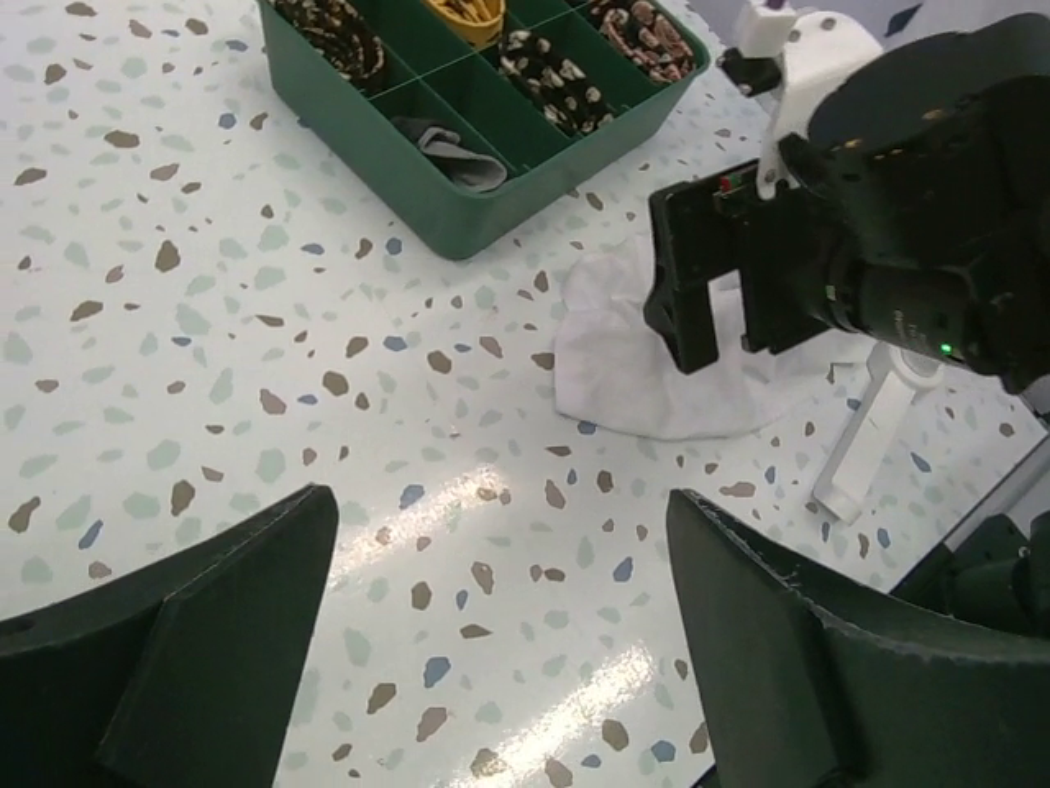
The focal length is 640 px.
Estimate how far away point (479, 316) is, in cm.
46.8
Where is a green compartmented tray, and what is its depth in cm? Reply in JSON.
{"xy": [447, 82], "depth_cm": 48.5}
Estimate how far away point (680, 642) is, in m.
0.411
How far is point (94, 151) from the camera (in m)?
0.431
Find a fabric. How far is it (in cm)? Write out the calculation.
Pixel: (471, 171)
Opposite edges: (397, 118), (499, 187)
Span in the image = sqrt((499 - 397)**2 + (187 - 118)**2) = 123 px
Real span ~ 8.2 cm
Distance from the camera = focal length * real span / span in the image = 640 * 8.2 / 123 = 42.7 cm
